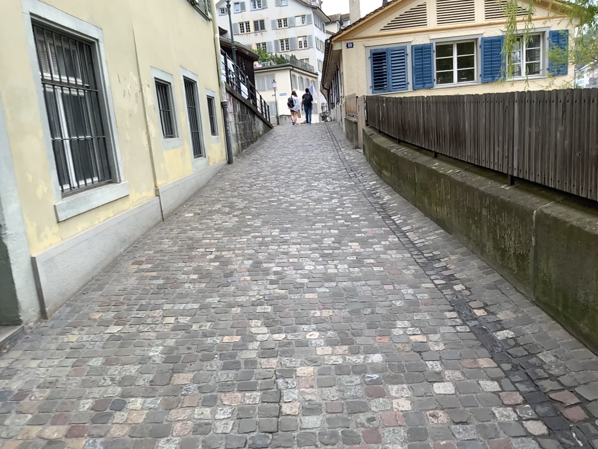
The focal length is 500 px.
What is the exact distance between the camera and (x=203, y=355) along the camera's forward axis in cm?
286

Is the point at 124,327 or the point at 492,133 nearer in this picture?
the point at 124,327

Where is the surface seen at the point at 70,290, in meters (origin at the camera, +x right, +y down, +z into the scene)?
(-1.69, 0.49, 3.75)

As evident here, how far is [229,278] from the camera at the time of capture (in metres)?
4.06

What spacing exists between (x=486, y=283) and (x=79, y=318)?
2878 millimetres

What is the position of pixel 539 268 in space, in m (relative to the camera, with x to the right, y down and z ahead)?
(1.51, 0.27, 3.06)

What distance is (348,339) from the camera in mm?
2967

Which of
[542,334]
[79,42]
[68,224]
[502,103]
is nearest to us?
[542,334]

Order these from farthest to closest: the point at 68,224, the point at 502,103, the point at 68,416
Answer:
the point at 68,224
the point at 502,103
the point at 68,416

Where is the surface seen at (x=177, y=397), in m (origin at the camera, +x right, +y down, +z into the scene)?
(-0.58, 0.85, 2.46)

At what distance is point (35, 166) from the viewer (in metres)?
3.45

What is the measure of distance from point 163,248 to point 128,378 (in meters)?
2.45

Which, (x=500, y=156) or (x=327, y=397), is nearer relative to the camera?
(x=327, y=397)

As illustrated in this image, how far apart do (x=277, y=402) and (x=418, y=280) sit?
70.3 inches

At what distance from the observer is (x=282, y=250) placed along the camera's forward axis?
4.75 metres

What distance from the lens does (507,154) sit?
3.60 m

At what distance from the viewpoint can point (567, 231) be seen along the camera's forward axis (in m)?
2.72

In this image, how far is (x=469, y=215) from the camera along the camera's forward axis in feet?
13.7

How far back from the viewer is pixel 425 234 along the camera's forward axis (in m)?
5.00

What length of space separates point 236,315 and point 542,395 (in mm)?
1875

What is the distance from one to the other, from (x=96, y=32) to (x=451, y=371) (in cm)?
449

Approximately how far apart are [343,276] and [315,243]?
0.97m

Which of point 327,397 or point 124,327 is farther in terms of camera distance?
point 124,327
